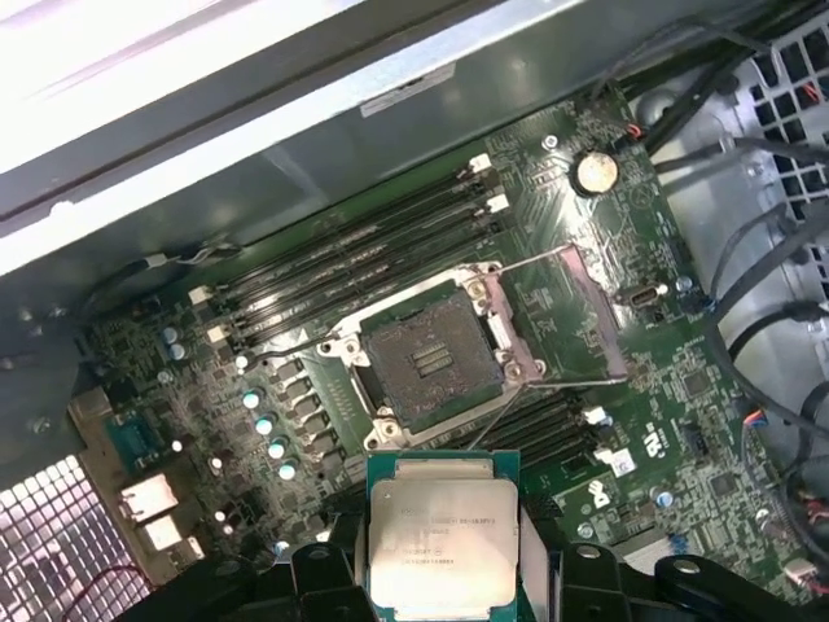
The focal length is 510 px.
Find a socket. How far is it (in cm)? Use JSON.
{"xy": [428, 357], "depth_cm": 26.4}
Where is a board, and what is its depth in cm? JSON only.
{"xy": [700, 390], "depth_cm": 27.1}
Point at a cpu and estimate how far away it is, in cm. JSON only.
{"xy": [443, 543], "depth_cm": 14.3}
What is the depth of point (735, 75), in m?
0.268
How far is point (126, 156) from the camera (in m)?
0.109
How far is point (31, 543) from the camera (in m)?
0.193
